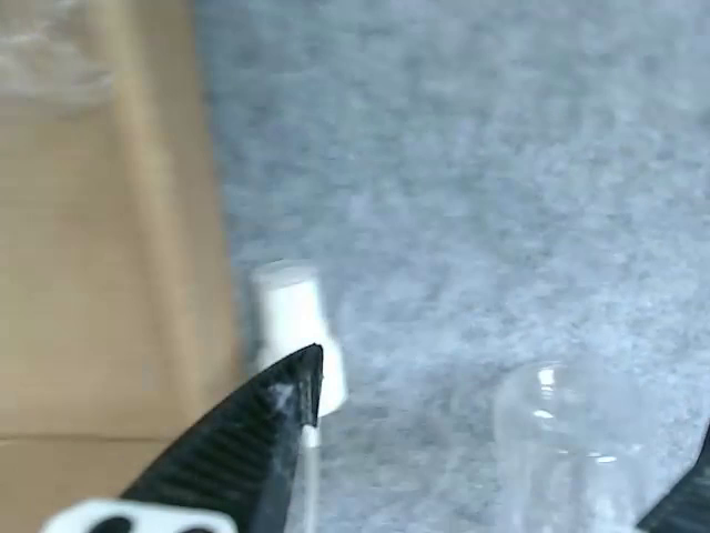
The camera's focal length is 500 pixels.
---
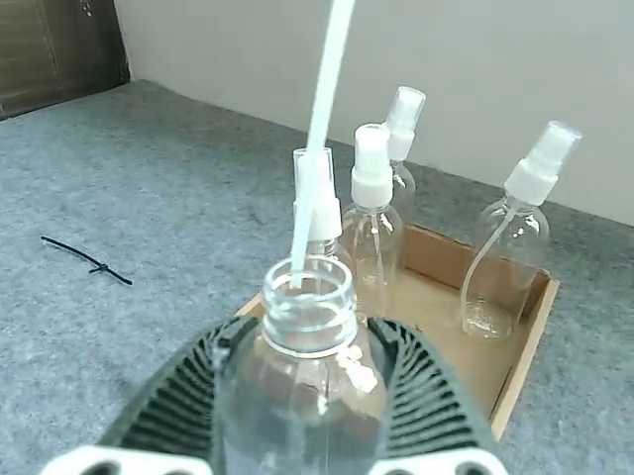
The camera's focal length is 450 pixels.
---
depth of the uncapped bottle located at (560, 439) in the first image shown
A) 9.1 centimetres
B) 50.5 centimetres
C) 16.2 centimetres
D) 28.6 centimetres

C

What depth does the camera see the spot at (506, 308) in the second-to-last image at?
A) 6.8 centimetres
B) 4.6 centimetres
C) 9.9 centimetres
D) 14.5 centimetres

D

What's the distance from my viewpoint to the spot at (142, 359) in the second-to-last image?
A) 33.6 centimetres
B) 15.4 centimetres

B

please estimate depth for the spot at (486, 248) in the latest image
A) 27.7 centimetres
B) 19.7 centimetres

A

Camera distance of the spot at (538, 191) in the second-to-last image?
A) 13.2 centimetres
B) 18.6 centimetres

A

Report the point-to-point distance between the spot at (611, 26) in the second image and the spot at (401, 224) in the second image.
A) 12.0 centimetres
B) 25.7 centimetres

B

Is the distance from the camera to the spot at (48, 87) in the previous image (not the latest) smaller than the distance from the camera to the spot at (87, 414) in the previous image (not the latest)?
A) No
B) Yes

B

